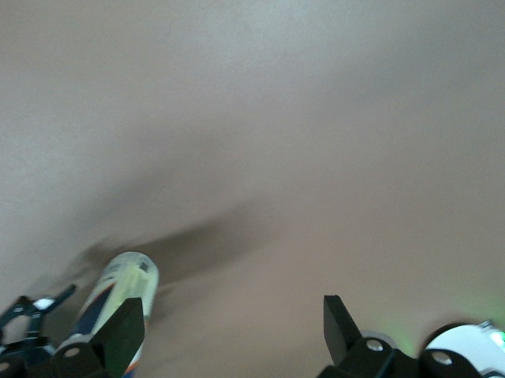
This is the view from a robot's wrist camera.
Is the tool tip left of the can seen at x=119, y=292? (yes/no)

no

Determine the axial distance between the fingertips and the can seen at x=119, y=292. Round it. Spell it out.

eighteen centimetres

